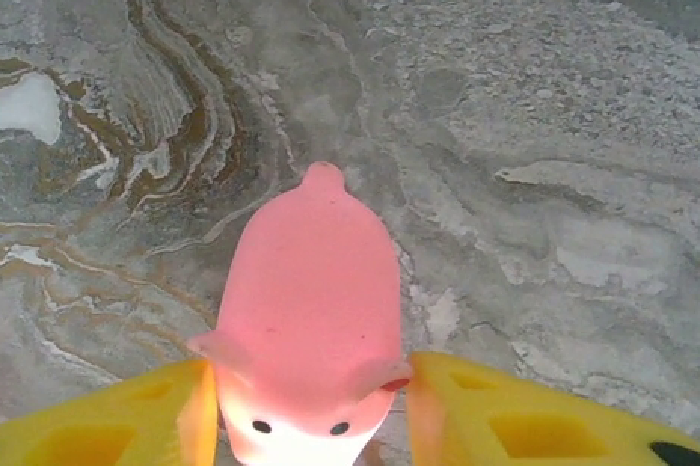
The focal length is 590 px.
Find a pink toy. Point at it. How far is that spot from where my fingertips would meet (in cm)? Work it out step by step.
Where the fingertips would meet: at (311, 384), depth ≈ 9.3 cm
Pink toy: at (300, 349), depth ≈ 8.6 cm
Ahead = object depth - fingertip depth = 8.6 - 9.3 = -0.7 cm
Right of the fingertips ≈ -0.2 cm
Down from the fingertips ≈ -0.8 cm
Distance = √(ahead² + right² + down²) = √((-0.7)² + (-0.2)² + (-0.8)²) = 1.1 cm
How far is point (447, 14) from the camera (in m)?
0.145
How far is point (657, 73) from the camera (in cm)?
13.5
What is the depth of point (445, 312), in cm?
11.3
